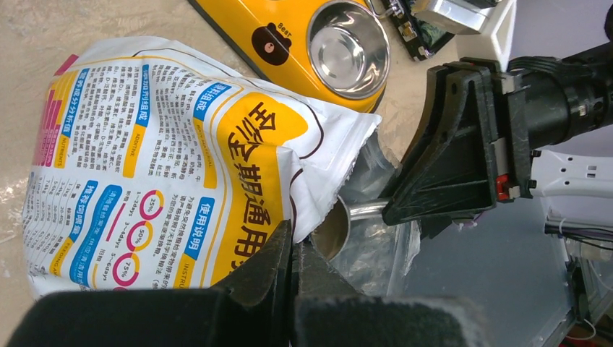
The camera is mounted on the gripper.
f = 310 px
Who's closer to the camera, the surface at (20, 102) or the surface at (526, 222)?
surface at (20, 102)

Estimate how far the surface at (337, 155) lies from the surface at (62, 174) in the physical scene. Use inches. Leave out the unit.
8.1

Of the surface at (62, 174) and the surface at (337, 155), which has the smaller depth?
surface at (337, 155)

Estimate how far from the lens the surface at (572, 105) is. Use inches. Leave out the unit.
7.9

